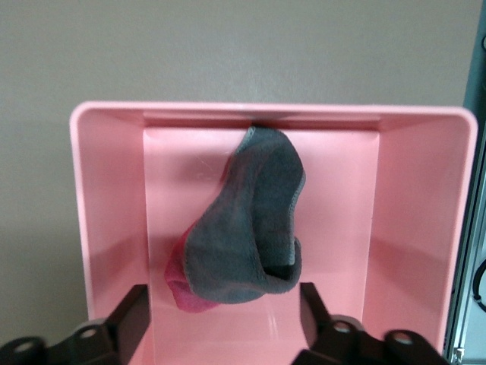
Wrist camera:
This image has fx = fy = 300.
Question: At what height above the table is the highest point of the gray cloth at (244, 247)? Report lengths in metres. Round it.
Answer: 0.07 metres.

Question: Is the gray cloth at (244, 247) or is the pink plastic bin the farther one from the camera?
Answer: The pink plastic bin.

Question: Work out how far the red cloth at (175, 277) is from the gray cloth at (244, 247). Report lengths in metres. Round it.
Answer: 0.08 metres.

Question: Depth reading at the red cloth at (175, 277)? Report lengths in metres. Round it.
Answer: 0.26 metres.

